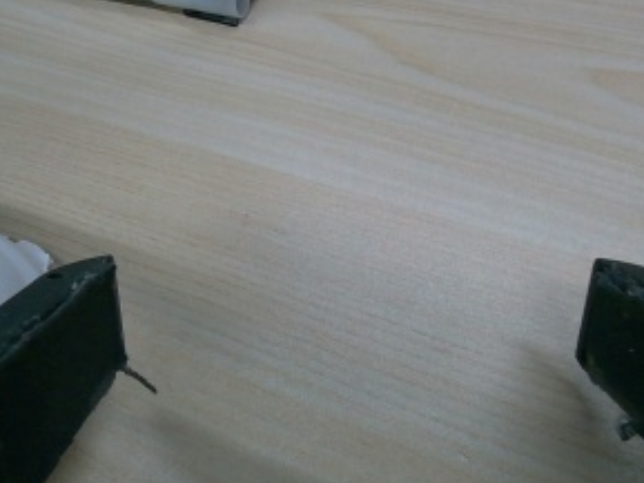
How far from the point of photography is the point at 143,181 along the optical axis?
5.72 inches

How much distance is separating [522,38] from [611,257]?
0.275 ft

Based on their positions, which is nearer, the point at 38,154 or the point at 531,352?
the point at 531,352

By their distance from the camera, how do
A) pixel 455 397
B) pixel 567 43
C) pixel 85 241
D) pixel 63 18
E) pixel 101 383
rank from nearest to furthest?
pixel 101 383
pixel 455 397
pixel 85 241
pixel 567 43
pixel 63 18

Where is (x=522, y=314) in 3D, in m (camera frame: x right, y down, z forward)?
(0.049, 0.018, 0.119)

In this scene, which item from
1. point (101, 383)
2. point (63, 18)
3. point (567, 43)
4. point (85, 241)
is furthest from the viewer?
point (63, 18)

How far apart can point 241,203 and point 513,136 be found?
8.3 centimetres

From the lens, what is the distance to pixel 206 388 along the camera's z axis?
114 mm

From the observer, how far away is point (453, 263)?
12.6cm

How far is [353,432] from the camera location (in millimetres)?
107

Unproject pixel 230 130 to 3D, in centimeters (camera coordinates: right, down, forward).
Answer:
(-2.9, -3.5, 15.3)

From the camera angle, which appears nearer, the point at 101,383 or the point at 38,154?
the point at 101,383

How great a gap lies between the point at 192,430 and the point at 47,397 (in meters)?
0.050

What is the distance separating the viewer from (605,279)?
3.20 inches

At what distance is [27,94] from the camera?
16.6cm

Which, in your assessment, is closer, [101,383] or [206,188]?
[101,383]

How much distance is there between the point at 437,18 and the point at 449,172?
68mm

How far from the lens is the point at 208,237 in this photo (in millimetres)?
134

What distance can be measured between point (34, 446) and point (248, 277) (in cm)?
6.9

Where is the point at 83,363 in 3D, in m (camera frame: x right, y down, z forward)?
(-0.037, 0.019, 0.073)

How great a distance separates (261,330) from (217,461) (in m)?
0.031

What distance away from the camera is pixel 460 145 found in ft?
0.477

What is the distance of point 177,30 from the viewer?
176 mm
